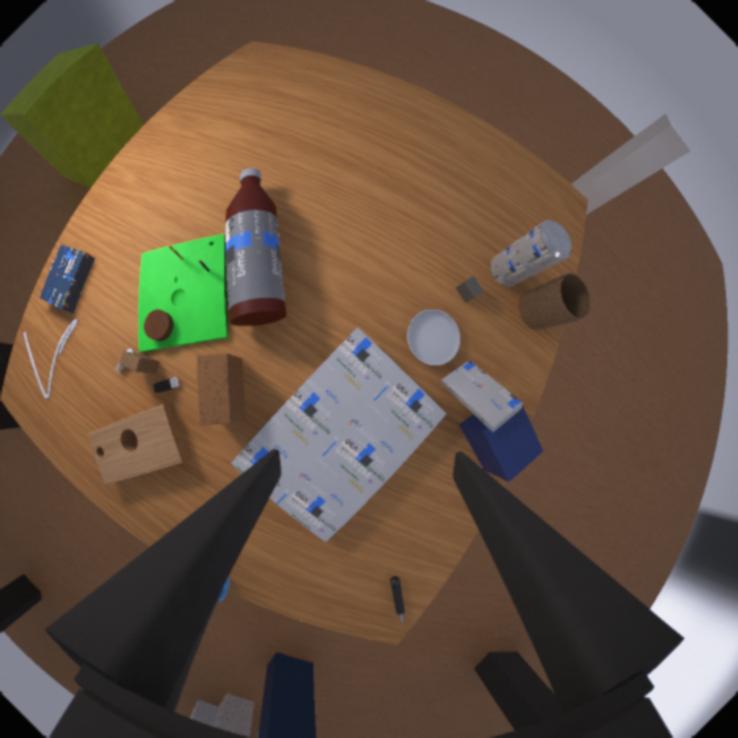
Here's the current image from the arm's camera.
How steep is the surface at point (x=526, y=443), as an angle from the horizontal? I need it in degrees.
Around 0 degrees.
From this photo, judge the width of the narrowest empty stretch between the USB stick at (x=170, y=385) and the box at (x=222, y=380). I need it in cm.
Around 5.3 centimetres.
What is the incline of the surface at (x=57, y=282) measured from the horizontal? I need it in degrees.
Around 0 degrees.
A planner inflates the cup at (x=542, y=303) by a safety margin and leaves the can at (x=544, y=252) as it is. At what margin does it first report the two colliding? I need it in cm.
Around 2.1 centimetres.
